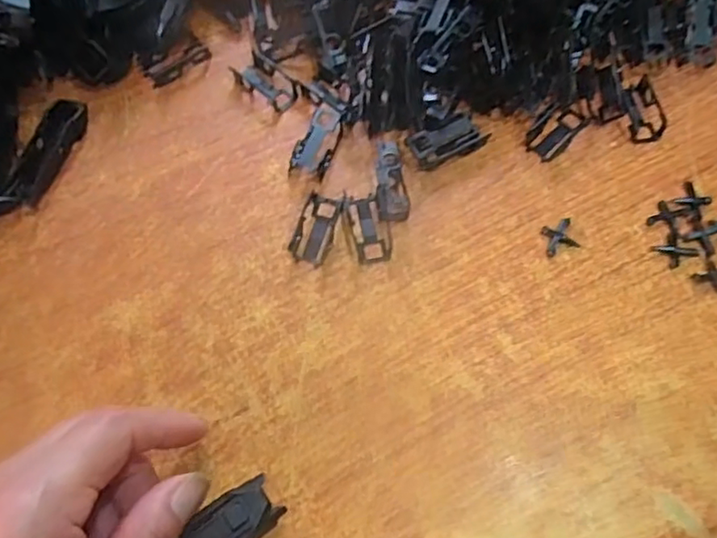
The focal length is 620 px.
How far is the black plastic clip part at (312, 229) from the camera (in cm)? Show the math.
Opposite edges: (319, 193), (296, 261)
Real size: about 3.8 cm
Size in the image = sqrt((319 - 296)^2 + (261 - 193)^2) = 72 px
Depth = focal length * real size / size in the image = 620 * 3.8 / 72 = 32.7 cm
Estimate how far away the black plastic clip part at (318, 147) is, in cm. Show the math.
Opposite edges: (325, 104), (289, 175)
Real size: about 4.5 cm
Size in the image = sqrt((325 - 289)^2 + (175 - 104)^2) = 80 px
Depth = focal length * real size / size in the image = 620 * 4.5 / 80 = 34.9 cm
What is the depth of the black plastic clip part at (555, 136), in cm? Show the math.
Opposite edges: (572, 107), (532, 152)
Real size: about 3.4 cm
Size in the image = sqrt((572 - 532)^2 + (152 - 107)^2) = 60 px
Depth = focal length * real size / size in the image = 620 * 3.4 / 60 = 35.1 cm
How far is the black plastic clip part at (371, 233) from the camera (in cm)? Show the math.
Opposite edges: (361, 197), (379, 261)
Real size: about 3.5 cm
Size in the image = sqrt((379 - 361)^2 + (261 - 197)^2) = 66 px
Depth = focal length * real size / size in the image = 620 * 3.5 / 66 = 32.9 cm
